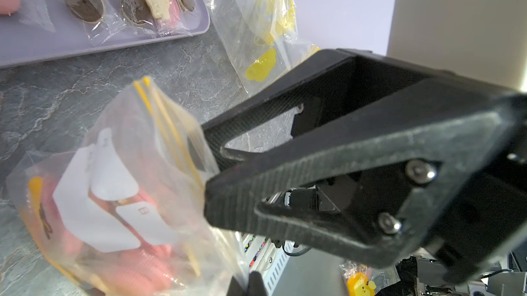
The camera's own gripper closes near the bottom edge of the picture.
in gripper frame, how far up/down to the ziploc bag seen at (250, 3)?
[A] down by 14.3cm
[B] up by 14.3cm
B
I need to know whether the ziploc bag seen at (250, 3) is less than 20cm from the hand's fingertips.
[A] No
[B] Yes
A
